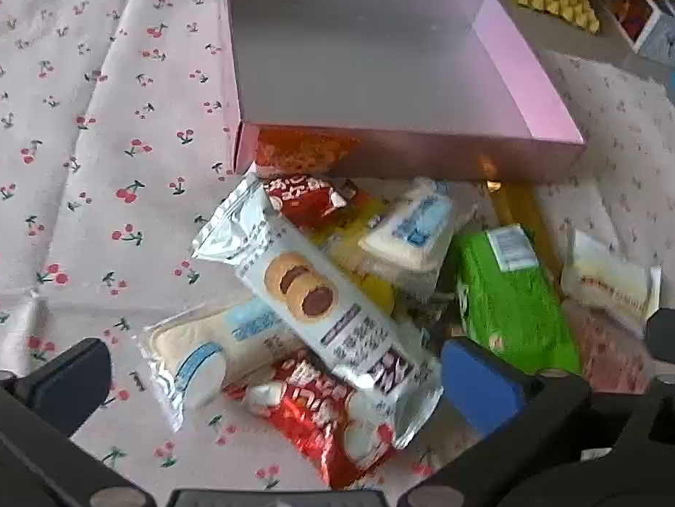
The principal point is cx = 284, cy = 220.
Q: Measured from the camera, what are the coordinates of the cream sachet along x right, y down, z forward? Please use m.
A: (0.227, 0.042, 0.316)
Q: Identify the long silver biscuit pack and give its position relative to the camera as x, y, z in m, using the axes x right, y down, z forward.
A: (0.018, 0.036, 0.232)
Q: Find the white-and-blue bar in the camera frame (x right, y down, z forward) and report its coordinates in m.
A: (-0.033, 0.061, 0.234)
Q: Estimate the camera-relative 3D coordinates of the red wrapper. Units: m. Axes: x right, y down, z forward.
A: (0.024, 0.090, 0.223)
